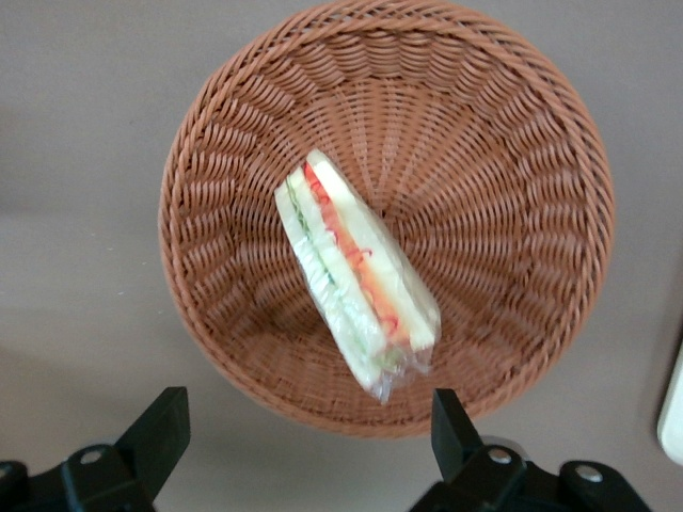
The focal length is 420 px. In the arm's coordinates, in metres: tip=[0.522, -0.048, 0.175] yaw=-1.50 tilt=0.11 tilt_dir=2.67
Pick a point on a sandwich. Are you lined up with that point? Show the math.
Sandwich: pixel (355, 281)
Going straight down, the gripper lands at: (329, 322)
Gap right in the image ≈ 0.015 m
Gap up in the image ≈ 0.022 m
Image right, in the arm's axes = (cos(yaw), sin(yaw)) = (cos(-1.50), sin(-1.50)) = (0.071, -0.997)
Image up, in the arm's axes = (-sin(yaw), cos(yaw)) = (0.997, 0.071)
Move = gap right * image right + gap up * image up = 0.015 * (0.071, -0.997) + 0.022 * (0.997, 0.071) = (0.023, -0.013) m
Target = tip + move = (0.522, -0.048) + (0.023, -0.013) = (0.545, -0.061) m
Distance to move = sqrt(0.023^2 + (-0.013)^2) = 0.026 m
Lined up (within 0.02 m)? 0.026 >= 0.02, so no
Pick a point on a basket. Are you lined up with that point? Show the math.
Basket: pixel (512, 160)
Going straight down, the gripper lands at: (329, 322)
Gap right in the image ≈ 0.123 m
Gap up in the image ≈ 0.085 m
Image right, in the arm's axes = (cos(yaw), sin(yaw)) = (cos(-1.50), sin(-1.50)) = (0.071, -0.997)
Image up, in the arm's axes = (-sin(yaw), cos(yaw)) = (0.997, 0.071)
Move = gap right * image right + gap up * image up = 0.123 * (0.071, -0.997) + 0.085 * (0.997, 0.071) = (0.093, -0.117) m
Target = tip + move = (0.522, -0.048) + (0.093, -0.117) = (0.615, -0.165) m
Distance to move = sqrt(0.093^2 + (-0.117)^2) = 0.149 m
Lined up (within 0.02 m)? 0.149 >= 0.02, so no
